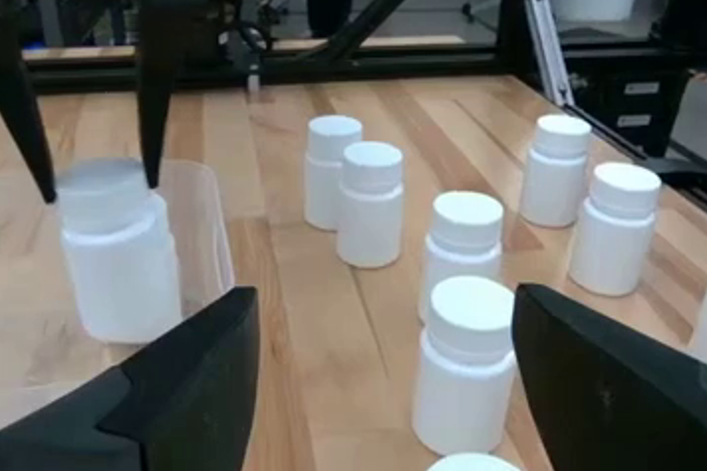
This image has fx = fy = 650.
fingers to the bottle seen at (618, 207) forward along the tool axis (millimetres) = 237
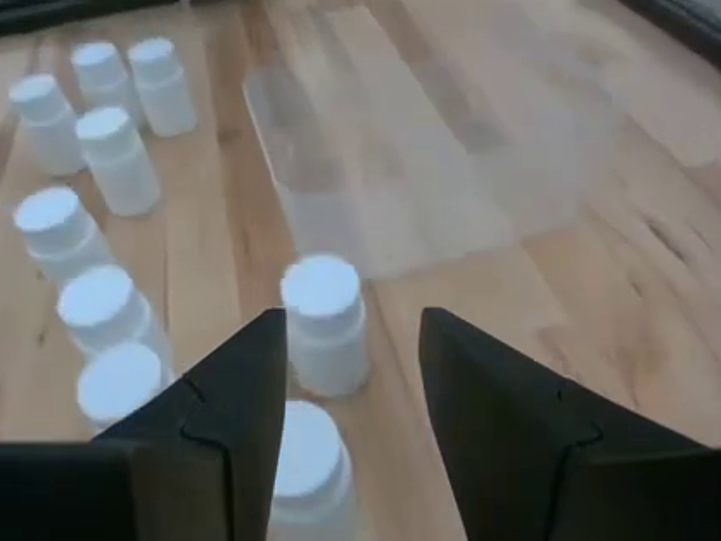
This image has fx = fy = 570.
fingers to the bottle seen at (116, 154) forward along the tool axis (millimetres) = 263
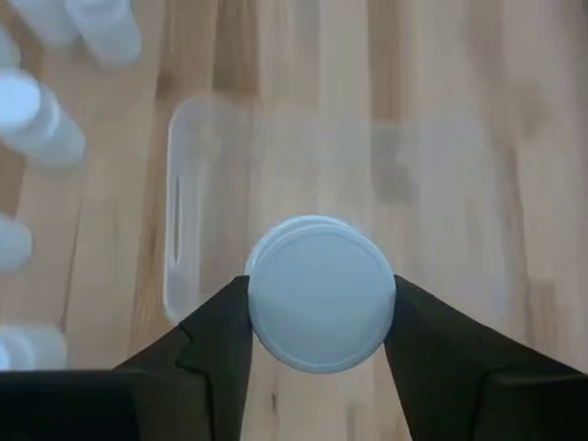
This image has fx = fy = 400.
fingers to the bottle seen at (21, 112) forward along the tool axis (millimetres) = 139
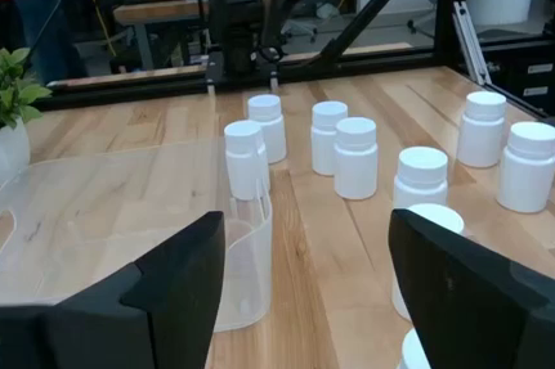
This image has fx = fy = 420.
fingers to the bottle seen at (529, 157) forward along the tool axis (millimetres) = 217
